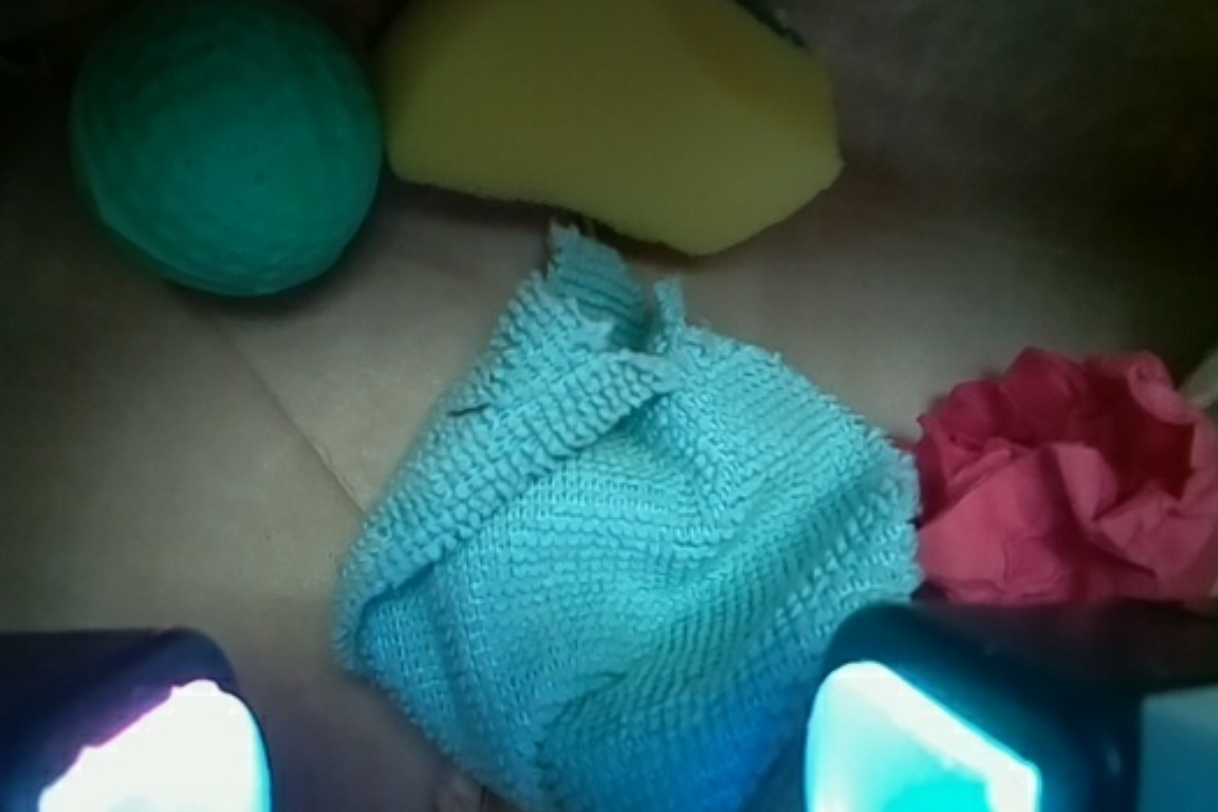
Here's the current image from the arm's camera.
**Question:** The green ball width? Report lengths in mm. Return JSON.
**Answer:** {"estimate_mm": 40}

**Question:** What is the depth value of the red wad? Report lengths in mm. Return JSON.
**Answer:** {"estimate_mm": 85}

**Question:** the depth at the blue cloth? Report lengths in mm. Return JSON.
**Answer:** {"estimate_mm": 99}

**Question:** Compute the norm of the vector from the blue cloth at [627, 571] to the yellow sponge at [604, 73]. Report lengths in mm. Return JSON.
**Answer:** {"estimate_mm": 67}

